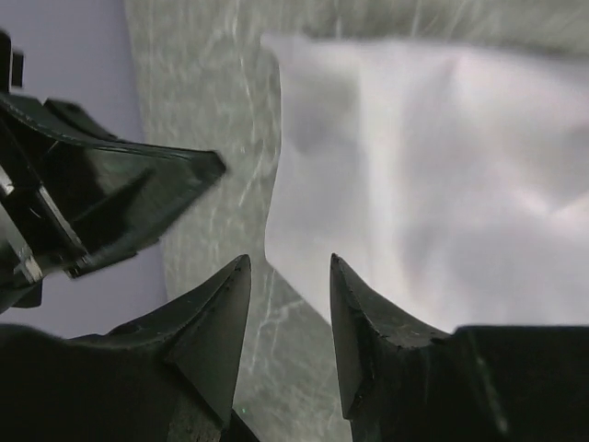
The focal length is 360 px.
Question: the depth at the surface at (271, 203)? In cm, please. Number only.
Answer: 36.2

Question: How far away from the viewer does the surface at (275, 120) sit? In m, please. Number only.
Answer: 0.334

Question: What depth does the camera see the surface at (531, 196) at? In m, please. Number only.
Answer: 0.185

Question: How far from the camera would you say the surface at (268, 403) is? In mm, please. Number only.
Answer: 482

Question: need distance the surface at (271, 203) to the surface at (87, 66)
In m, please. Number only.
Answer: 0.461

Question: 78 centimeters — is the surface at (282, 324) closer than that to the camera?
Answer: Yes.

